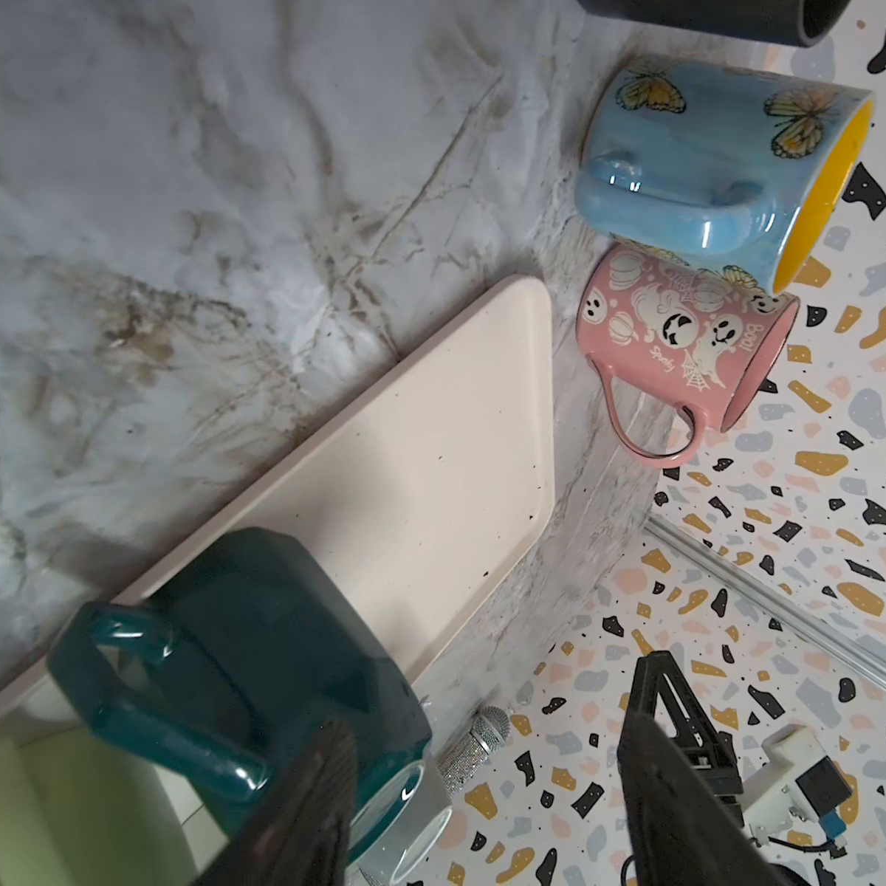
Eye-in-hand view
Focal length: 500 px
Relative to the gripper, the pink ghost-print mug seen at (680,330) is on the right.
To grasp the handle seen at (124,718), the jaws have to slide left.
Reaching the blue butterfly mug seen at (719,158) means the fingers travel 4.1 inches right, 4.0 inches up and 7.6 inches forward.
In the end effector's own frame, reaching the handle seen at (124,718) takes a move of 4.1 inches left, 1.4 inches down and 1.5 inches forward.
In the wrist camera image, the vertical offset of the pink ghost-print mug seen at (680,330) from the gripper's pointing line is 0.8 inches up.
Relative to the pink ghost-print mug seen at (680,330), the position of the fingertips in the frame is lower.
